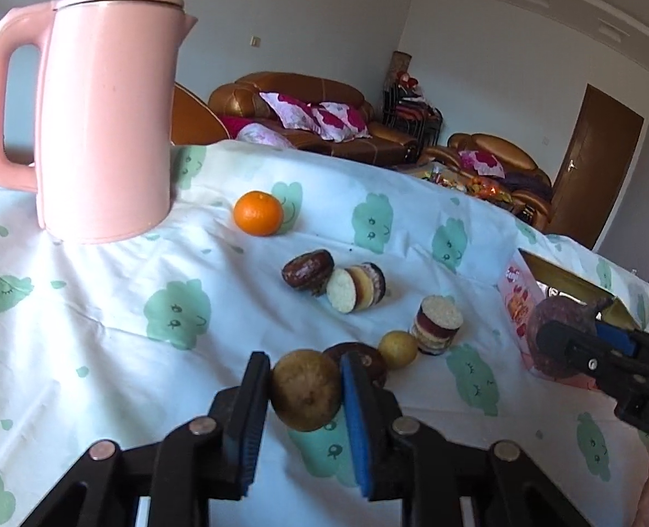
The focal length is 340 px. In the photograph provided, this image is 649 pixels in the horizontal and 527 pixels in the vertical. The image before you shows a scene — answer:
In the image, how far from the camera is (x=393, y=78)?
3969 millimetres

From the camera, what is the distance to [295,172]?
0.345 meters

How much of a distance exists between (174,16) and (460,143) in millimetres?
4123

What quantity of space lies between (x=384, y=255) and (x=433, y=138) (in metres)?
4.306

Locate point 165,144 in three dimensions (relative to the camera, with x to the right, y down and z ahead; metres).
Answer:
(-0.146, -0.112, 0.275)

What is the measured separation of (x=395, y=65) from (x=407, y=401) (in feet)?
16.181

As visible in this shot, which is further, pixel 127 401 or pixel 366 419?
pixel 127 401

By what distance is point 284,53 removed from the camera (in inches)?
104.95

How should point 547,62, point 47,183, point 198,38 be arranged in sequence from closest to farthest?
1. point 47,183
2. point 198,38
3. point 547,62

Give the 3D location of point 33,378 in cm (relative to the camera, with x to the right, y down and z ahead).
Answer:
(-15.9, 6.2, 12.4)

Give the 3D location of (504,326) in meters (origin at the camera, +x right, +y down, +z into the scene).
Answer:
(0.171, 0.058, 0.283)

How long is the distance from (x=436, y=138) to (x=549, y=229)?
195.2 centimetres

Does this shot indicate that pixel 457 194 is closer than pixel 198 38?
Yes

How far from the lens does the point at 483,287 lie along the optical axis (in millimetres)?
340

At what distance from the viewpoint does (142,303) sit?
0.195 metres

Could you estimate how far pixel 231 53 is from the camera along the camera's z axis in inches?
89.03

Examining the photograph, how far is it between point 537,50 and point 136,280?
489.4cm

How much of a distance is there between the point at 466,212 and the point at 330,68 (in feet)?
11.581

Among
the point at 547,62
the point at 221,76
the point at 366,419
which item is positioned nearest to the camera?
the point at 366,419

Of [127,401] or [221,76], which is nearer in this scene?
[127,401]

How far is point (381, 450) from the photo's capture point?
0.068 m

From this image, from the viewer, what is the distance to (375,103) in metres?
4.182

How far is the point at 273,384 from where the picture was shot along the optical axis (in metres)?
0.105
